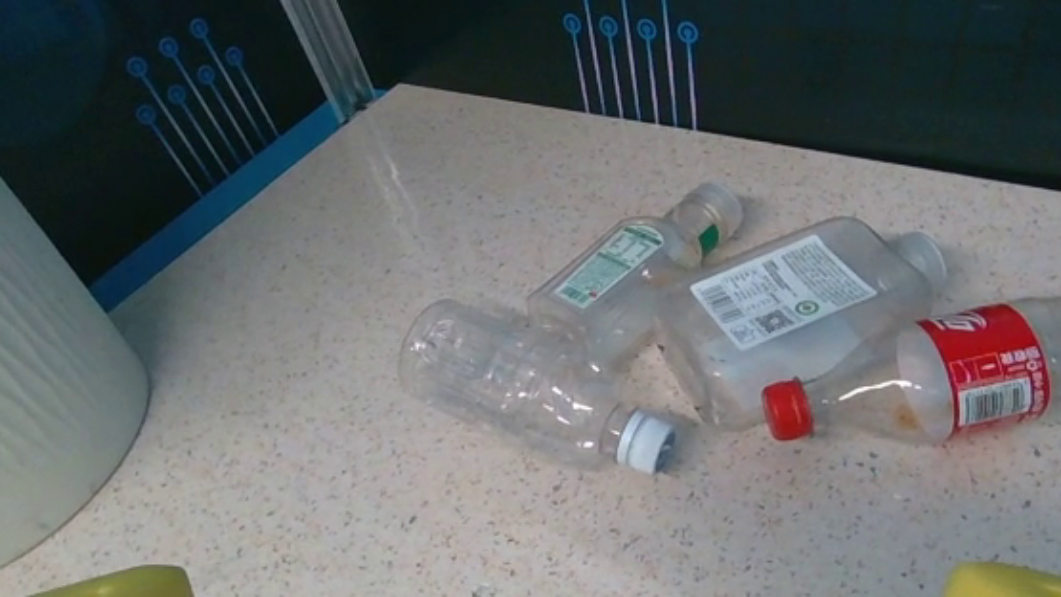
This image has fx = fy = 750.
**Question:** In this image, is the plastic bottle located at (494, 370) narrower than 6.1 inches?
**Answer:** yep

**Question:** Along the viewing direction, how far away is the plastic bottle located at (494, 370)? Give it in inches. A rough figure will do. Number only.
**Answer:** 16

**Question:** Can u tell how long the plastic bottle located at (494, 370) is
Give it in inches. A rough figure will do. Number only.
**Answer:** 6

